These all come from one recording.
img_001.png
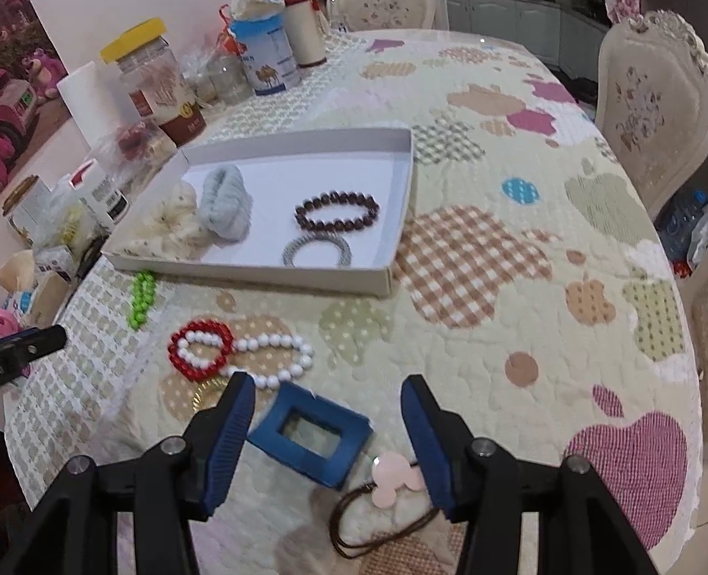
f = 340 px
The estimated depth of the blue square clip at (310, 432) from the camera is 8 inches.
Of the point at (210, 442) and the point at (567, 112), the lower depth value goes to the point at (210, 442).
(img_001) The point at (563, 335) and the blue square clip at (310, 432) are 8 inches apart.
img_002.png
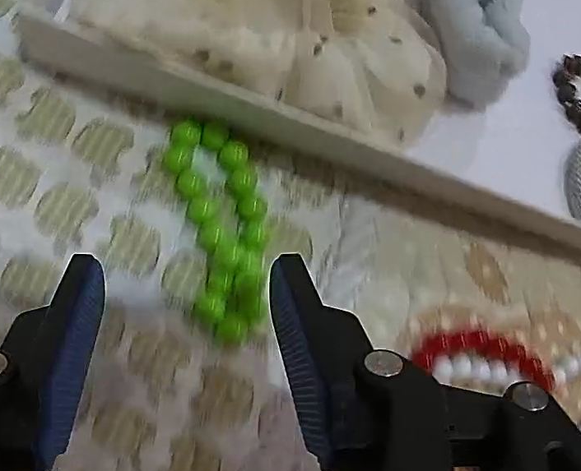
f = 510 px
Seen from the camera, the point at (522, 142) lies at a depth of 8 inches.
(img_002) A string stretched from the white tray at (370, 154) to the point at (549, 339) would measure 5 inches.
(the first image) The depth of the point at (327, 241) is 12 inches.
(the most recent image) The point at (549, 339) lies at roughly 8 inches from the camera.
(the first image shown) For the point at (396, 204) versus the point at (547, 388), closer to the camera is the point at (547, 388).
